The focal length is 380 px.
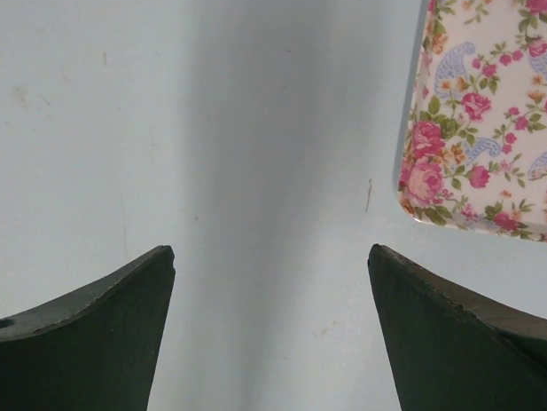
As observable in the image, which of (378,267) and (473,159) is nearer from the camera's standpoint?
(378,267)

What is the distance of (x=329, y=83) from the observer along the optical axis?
285 mm

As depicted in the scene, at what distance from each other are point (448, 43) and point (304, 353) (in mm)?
259

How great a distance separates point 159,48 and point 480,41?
0.778ft

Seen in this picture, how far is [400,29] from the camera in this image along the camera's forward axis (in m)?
0.272

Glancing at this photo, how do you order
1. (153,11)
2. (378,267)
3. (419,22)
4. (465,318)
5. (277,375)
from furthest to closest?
1. (277,375)
2. (153,11)
3. (419,22)
4. (378,267)
5. (465,318)

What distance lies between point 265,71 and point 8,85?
0.750 ft

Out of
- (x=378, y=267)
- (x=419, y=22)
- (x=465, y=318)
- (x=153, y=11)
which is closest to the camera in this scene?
(x=465, y=318)

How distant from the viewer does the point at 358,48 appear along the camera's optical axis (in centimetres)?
27.8

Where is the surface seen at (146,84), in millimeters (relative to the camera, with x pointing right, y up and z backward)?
(-103, 98, -308)

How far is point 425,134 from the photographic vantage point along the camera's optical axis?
27.5cm

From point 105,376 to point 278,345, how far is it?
0.807 feet

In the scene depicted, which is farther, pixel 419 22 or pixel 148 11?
pixel 148 11

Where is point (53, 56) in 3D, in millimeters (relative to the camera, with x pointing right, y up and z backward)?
(-185, 125, -319)

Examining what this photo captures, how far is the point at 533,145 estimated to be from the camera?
10.37 inches

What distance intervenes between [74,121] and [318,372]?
296 mm

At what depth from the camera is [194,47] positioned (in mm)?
298

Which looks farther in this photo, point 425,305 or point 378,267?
point 378,267

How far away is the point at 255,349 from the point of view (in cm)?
32.2

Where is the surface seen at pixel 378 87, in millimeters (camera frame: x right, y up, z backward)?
(77, 86, -279)

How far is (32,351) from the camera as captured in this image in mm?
62

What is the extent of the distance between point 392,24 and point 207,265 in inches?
9.18

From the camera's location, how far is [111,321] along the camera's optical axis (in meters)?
0.092
